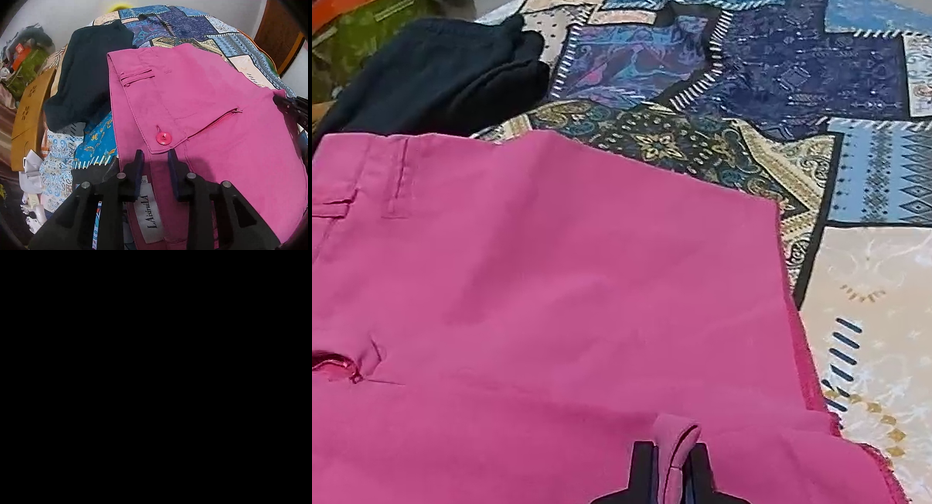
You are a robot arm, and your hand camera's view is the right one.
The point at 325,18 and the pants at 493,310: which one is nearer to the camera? The pants at 493,310, it seems.
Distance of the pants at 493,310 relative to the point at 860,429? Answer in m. Straight line: 0.158m.
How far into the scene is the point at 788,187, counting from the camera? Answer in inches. It's about 12.4in away.
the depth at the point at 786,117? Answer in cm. Looks like 39.2cm.
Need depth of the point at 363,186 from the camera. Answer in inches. Approximately 10.5in.
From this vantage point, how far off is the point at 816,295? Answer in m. I'd estimate 0.230m.
